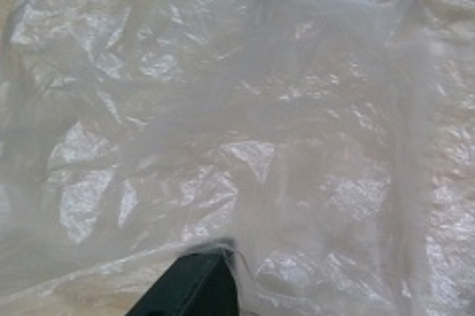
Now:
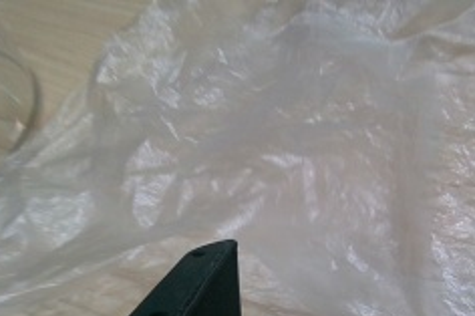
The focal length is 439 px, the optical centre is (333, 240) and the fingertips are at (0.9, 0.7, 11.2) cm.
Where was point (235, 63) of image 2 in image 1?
[192, 24]
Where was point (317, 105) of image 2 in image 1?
[292, 78]
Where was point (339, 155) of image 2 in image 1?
[321, 141]
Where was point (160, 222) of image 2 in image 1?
[95, 232]
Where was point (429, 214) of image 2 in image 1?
[424, 211]
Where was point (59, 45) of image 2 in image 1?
out of view
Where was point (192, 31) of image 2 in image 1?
out of view
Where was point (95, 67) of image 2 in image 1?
[9, 22]
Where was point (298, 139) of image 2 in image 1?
[271, 122]
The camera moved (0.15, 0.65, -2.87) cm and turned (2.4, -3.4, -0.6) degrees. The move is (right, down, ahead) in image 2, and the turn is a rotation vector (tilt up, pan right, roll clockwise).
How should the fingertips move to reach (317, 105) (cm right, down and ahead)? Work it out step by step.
Same point in image 1: (292, 78)
Lens distortion: small
With the camera's turn undone = (292, 78) rotated by (-2.4, 3.4, 0.6) degrees = (320, 99)
Disparity in y = 99 - 105 = -6 px, too small to triangulate
Depth by eye: about 18.2 cm
Right of the camera = (x - centre x) * depth / focal length = (317 - 333) * 18.2 / 439 = -0.7 cm
Down from the camera = (y - centre y) * depth / focal length = (105 - 240) * 18.2 / 439 = -5.6 cm
From the fingertips = (right, down, depth) - fingertips = (-0.7, -5.6, 18.2) - (0.9, 0.7, 11.2) = (-1.6, -6.3, 7.0) cm
Between the fingers? no
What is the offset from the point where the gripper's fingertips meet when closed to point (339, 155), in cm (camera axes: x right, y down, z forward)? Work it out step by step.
Same point in image 1: (321, 141)
Lens distortion: small
With the camera's turn undone = (321, 141) rotated by (-2.4, 3.4, 0.6) degrees = (348, 160)
Disparity in x = 348 - 339 = 9 px, too small to triangulate
Depth by eye: about 16.6 cm
Right of the camera = (x - centre x) * depth / focal length = (339 - 333) * 16.6 / 439 = 0.2 cm
Down from the camera = (y - centre y) * depth / focal length = (155 - 240) * 16.6 / 439 = -3.2 cm
From the fingertips = (right, down, depth) - fingertips = (0.2, -3.2, 16.6) - (0.9, 0.7, 11.2) = (-0.7, -3.9, 5.4) cm
Between the fingers? no
